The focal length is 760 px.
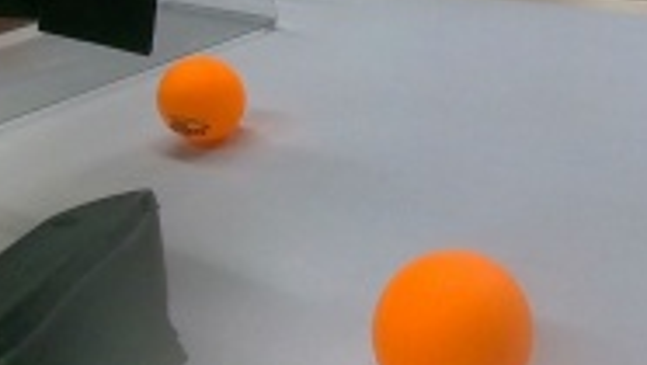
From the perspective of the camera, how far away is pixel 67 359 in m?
0.074

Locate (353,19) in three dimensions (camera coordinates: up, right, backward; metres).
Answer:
(0.114, 0.022, -0.527)

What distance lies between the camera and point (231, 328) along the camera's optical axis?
0.240 meters

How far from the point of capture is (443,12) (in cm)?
51.1

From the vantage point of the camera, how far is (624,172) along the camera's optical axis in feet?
0.917

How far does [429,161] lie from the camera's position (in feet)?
1.039

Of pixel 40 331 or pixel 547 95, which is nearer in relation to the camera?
pixel 40 331

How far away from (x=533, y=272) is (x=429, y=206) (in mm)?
59

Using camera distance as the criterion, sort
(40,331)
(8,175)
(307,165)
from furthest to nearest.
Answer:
(8,175)
(307,165)
(40,331)

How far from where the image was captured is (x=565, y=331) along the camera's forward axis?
20.8cm

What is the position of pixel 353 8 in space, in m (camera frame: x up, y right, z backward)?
(0.126, 0.023, -0.551)

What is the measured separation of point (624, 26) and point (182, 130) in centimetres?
25.9

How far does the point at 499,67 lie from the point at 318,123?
106 mm

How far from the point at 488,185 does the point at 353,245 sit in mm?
60

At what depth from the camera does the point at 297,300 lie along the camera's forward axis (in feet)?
0.811

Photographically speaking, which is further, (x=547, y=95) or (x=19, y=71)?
(x=19, y=71)

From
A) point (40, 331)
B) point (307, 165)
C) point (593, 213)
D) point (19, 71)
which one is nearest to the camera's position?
point (40, 331)

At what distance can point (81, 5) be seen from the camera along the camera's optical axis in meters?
0.270

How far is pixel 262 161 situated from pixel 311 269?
0.312 feet

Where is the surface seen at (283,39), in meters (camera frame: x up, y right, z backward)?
(0.094, -0.024, -0.506)

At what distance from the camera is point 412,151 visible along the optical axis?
32.9 centimetres

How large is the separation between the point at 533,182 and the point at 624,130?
0.194 feet
